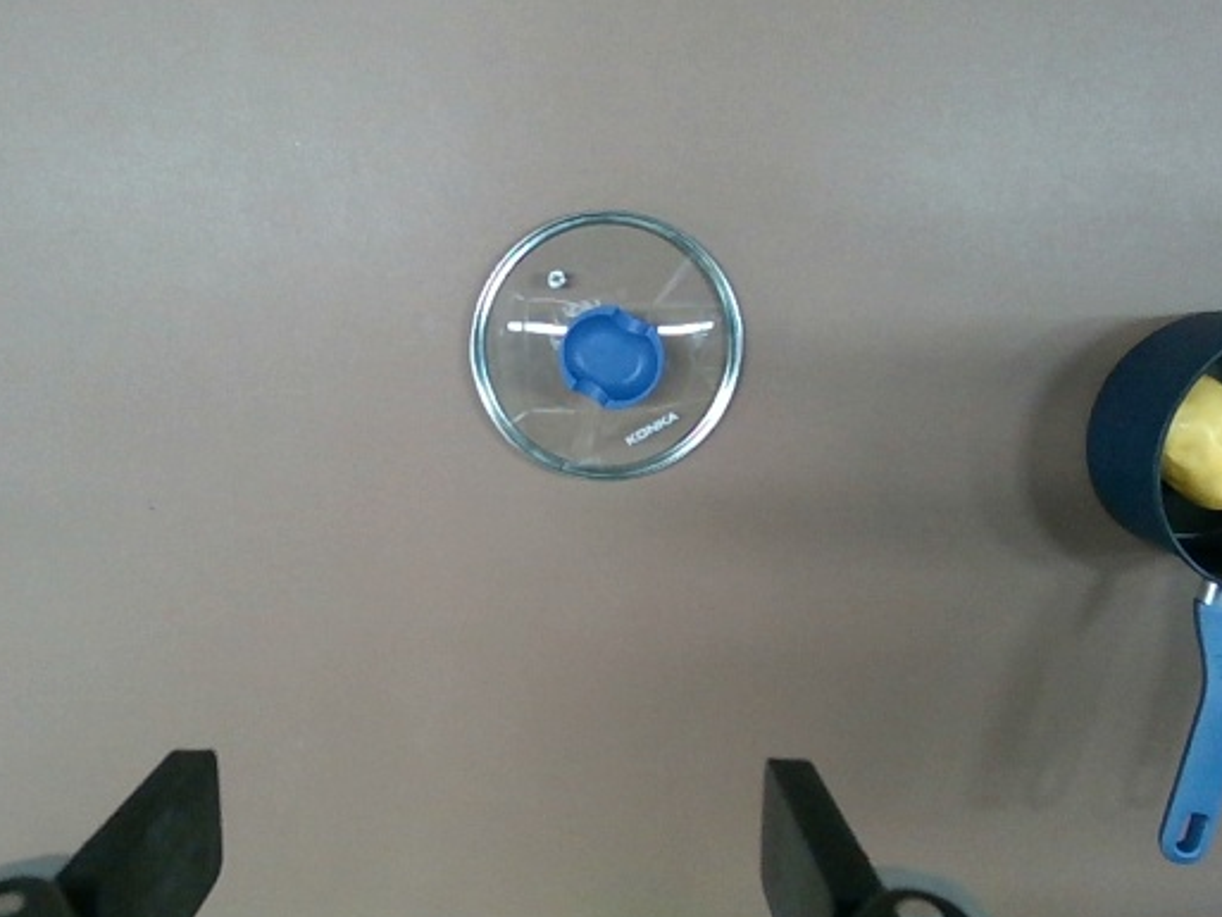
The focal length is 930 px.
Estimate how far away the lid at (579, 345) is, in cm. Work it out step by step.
Physical size: about 17.3 cm
Opposite edges: (472, 345), (742, 345)
Size in pixels = 742 - 472 = 270 px
Depth = focal length * physical size / size in pixels = 930 * 17.3 / 270 = 59.6 cm
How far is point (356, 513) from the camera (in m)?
0.622
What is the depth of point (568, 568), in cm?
62.9
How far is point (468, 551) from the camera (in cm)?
62.7
